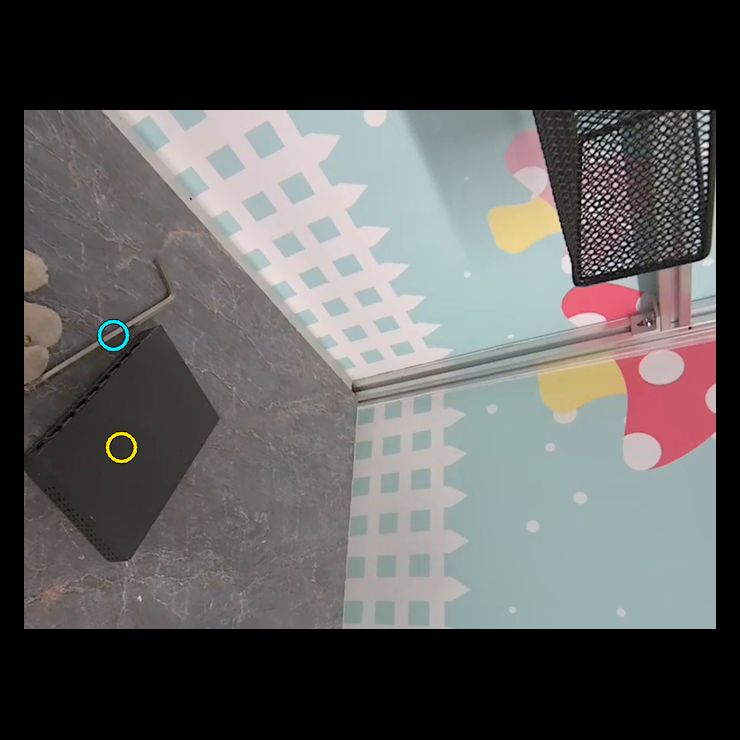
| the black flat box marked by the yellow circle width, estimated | 10.1cm |
